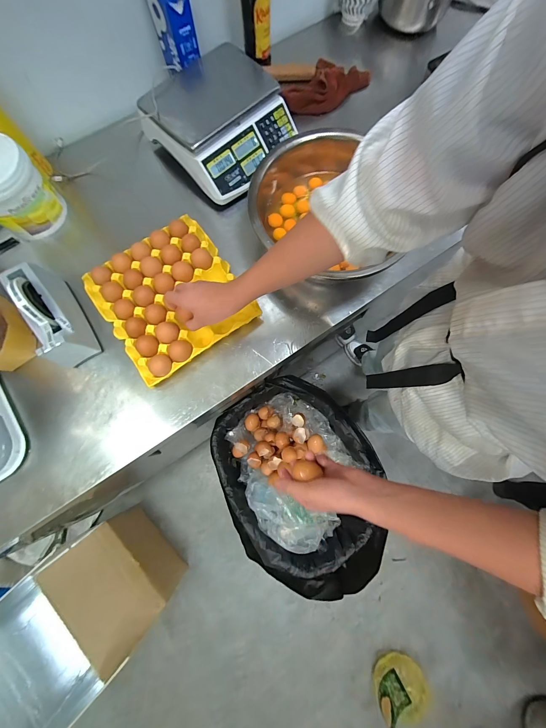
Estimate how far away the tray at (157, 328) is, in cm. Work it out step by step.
Edges: (114, 335), (226, 262)
Real size ≈ 30.2 cm
Apparent size = sqrt((226 - 114)^2 + (335 - 262)^2) = 134 px
Focal length ≈ 280 px
Distance = focal length * real size / apparent size = 280 * 30.2 / 134 = 63.1 cm
